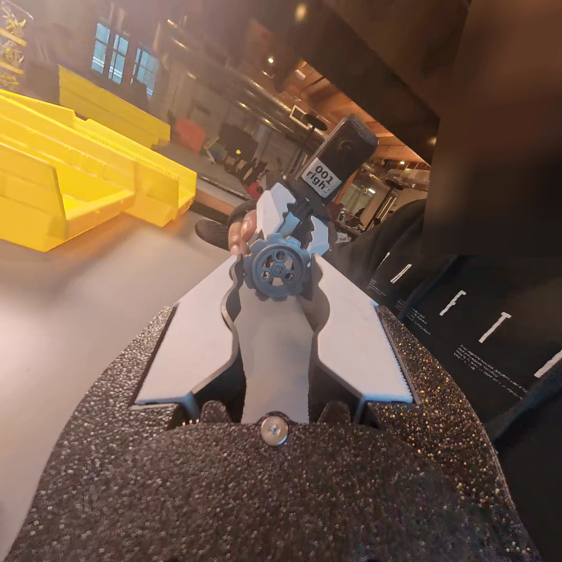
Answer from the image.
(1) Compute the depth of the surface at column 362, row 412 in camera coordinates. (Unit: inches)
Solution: approx. 2.6 inches
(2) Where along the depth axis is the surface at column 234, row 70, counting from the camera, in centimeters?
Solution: approx. 439.5 centimeters
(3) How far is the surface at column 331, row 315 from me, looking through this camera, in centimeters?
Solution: approx. 9.0 centimeters
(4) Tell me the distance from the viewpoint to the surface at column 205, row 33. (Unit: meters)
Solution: approx. 4.000 meters
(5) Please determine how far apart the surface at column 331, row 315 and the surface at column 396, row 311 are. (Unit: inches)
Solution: approx. 9.5 inches
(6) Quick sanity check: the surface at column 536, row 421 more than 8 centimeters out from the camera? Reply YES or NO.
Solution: YES
